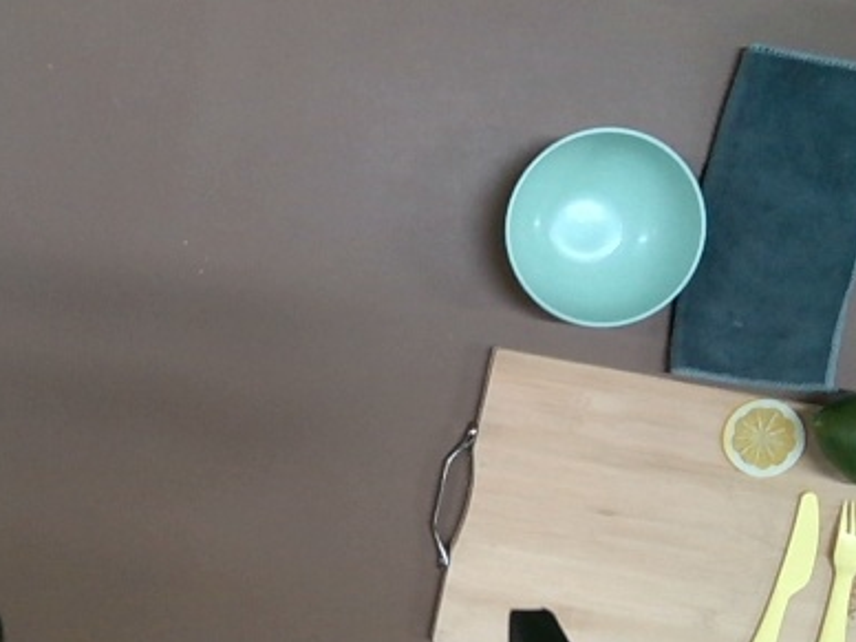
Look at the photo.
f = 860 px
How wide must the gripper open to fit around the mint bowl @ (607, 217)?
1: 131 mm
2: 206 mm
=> 1
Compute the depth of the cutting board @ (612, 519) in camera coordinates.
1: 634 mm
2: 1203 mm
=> 1
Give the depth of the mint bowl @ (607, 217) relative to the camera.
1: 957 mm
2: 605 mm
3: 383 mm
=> 2
